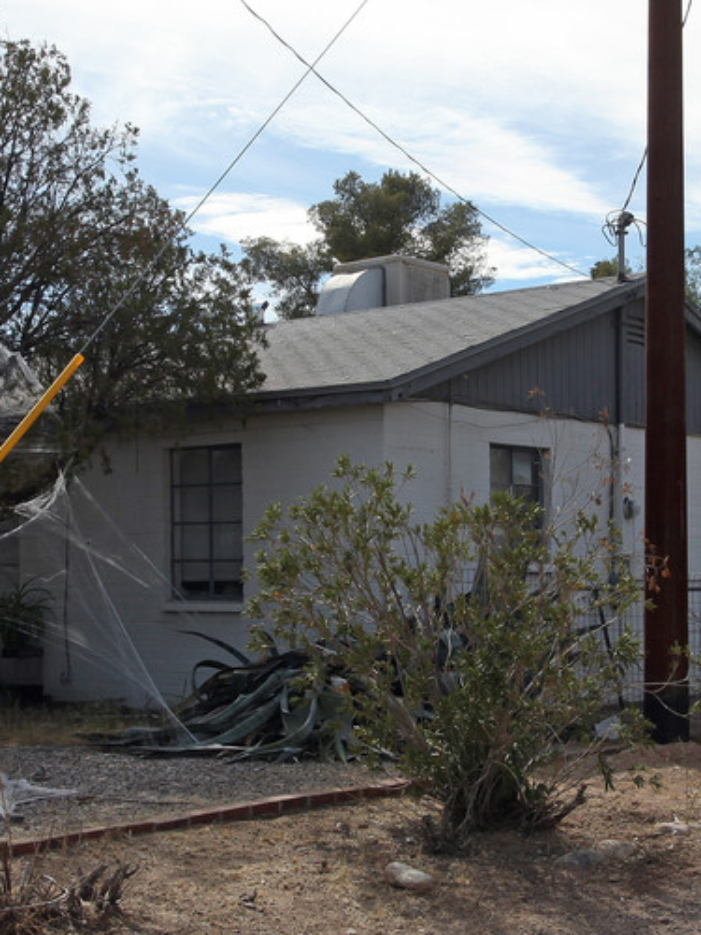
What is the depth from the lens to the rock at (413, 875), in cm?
715.8
